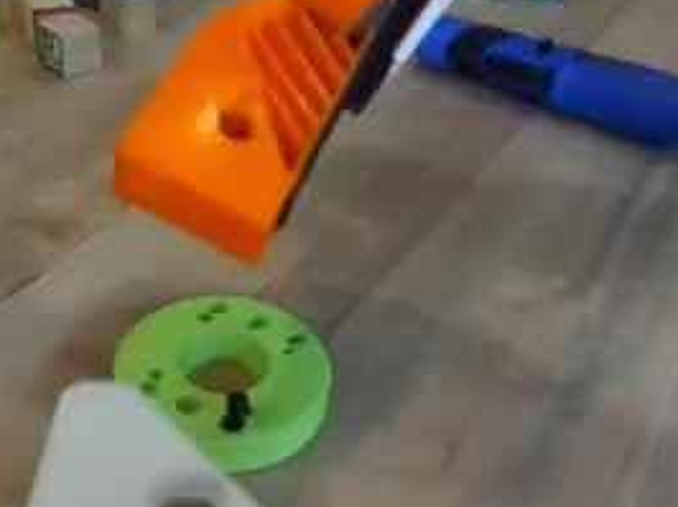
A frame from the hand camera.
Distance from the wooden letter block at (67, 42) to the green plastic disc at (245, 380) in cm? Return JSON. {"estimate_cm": 30.4}
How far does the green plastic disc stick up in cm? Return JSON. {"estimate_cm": 2.5}
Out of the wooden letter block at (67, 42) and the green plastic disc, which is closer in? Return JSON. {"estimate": "green plastic disc"}
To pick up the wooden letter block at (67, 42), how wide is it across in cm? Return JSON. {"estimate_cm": 4.0}
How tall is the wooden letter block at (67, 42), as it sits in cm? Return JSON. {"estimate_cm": 3.2}
